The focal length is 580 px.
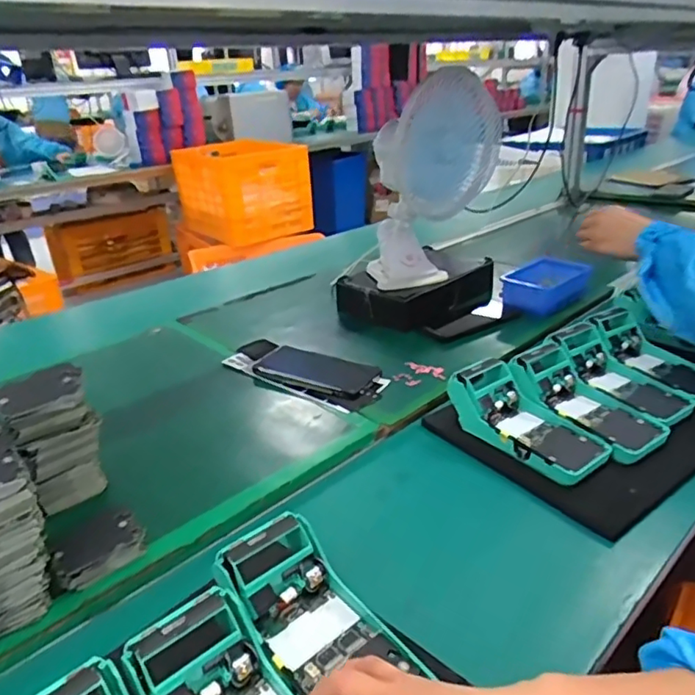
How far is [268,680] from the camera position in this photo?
38.6 cm

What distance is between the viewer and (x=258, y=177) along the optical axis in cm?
232.6

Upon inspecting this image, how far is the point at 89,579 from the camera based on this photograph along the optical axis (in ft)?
1.57

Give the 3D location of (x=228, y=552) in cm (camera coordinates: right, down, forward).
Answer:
(-8.8, 15.1, 42.6)

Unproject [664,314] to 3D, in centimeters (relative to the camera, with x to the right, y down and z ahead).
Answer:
(40.0, -4.2, 73.0)

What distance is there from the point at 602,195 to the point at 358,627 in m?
1.43

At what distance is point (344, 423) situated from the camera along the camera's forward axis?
674 millimetres

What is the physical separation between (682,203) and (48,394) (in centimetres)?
140.6

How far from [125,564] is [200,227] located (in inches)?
89.46

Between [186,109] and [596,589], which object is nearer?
[596,589]

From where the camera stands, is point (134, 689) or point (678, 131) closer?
point (134, 689)

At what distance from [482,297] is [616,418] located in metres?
0.41

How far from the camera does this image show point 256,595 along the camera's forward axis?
1.363 ft

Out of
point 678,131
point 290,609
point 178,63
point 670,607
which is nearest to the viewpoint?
point 290,609

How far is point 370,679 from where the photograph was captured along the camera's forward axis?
33.7 cm

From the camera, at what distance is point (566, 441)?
0.61 m

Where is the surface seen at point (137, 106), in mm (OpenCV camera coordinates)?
(-886, -1017, 2449)

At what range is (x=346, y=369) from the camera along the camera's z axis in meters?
0.80

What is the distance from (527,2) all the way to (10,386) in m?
0.65

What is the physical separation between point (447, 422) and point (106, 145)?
8.200 feet

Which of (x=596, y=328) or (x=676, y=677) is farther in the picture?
(x=596, y=328)

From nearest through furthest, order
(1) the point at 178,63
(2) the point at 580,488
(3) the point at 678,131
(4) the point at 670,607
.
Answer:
1. (2) the point at 580,488
2. (4) the point at 670,607
3. (3) the point at 678,131
4. (1) the point at 178,63

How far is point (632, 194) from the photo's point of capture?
150.4cm
